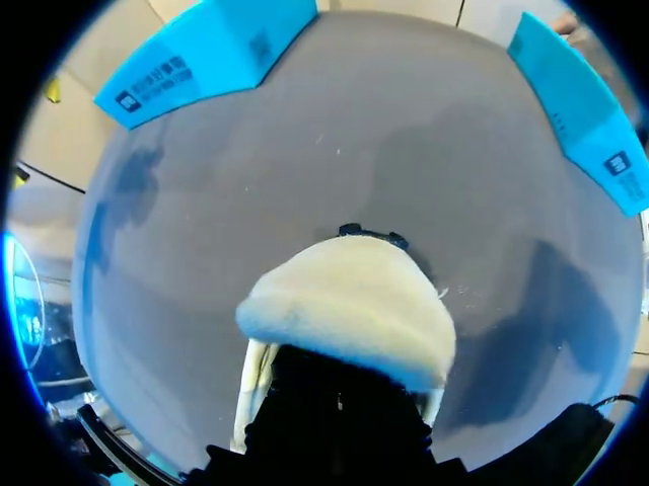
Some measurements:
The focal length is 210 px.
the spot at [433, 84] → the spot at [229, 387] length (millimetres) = 366
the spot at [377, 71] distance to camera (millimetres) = 176
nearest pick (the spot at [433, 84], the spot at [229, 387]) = spot at [229, 387]
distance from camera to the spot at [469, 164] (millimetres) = 150
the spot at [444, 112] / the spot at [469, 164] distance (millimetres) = 63
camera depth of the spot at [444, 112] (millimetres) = 160
